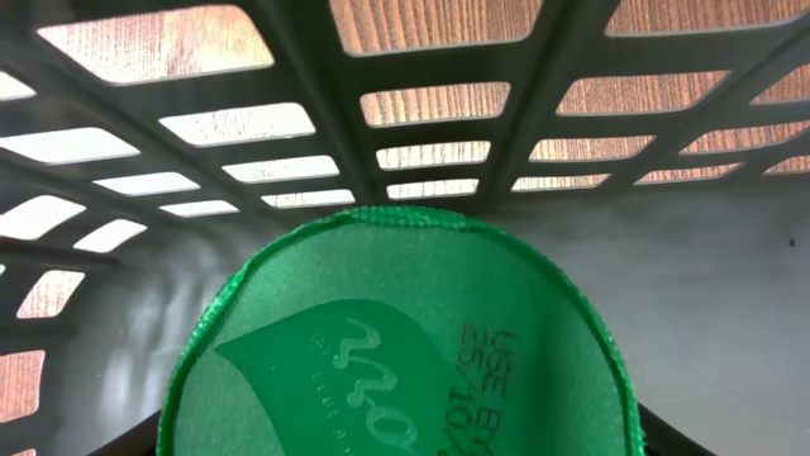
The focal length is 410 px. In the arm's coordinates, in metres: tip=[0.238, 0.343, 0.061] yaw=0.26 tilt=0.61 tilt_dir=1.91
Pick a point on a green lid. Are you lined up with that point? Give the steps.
Green lid: at (405, 316)
Where the gripper would land if it went straight down: (401, 374)
Offset right in the image ≈ 0.003 m
Offset up in the image ≈ 0.016 m
Image right, in the arm's axes = (cos(yaw), sin(yaw)) = (cos(0.26), sin(0.26)) = (0.966, 0.257)
Image up, in the arm's axes = (-sin(yaw), cos(yaw)) = (-0.257, 0.966)
Move = offset right × image right + offset up × image up = 0.003 × (0.966, 0.257) + 0.016 × (-0.257, 0.966) = (-0.001, 0.016) m
Target = tip + move = (0.238, 0.343) + (-0.001, 0.016) = (0.237, 0.359) m
Length of the move = √((-0.001)² + 0.016²) = 0.016 m
Lined up (within 0.02 m)? 0.016 < 0.02, so yes
